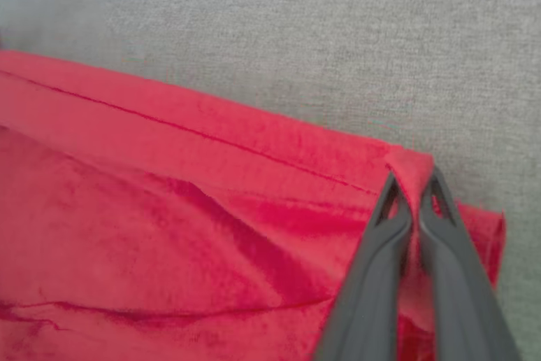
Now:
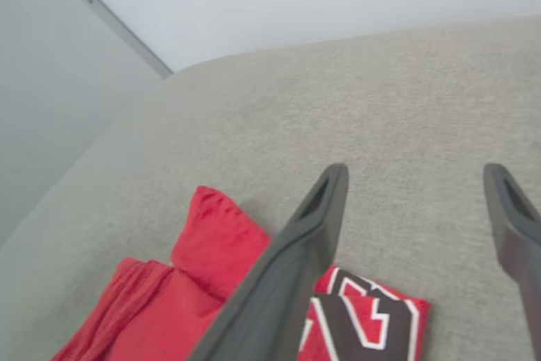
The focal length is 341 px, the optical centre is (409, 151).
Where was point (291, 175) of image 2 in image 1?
[104, 41]
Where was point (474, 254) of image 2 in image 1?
[314, 114]
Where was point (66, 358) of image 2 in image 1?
out of view
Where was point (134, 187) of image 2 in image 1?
out of view
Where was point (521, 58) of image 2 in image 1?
out of view
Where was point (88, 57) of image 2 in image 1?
out of view
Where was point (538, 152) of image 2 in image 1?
out of view
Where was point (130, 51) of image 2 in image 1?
out of view
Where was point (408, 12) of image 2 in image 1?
out of view
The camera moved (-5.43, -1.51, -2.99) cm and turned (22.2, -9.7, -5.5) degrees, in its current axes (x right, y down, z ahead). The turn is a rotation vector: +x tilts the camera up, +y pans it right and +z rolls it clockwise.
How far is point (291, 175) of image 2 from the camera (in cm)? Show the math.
Same point in image 1: (104, 41)
Lens distortion: too large to triangulate
Depth by eye ≈ 28.6 cm
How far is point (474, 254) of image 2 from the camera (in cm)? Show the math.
Same point in image 1: (314, 114)
Lens distortion: small
Corrected for the turn = (314, 114) rotated by (-22.2, 9.7, 5.5) degrees = (370, 242)
Parallax in x = 370 − 474 = -104 px
Pixels from centre = 370 − 409 = -39 px
Depth = (focal length × move right − pixels from centre × move ahead) ÷ parallax = (341 × (-5.43) − (-39) × (-2.99)) ÷ (-104) = (-1851.63 − 116.61) ÷ (-104) = -1968.24 ÷ (-104) = 18.9 cm
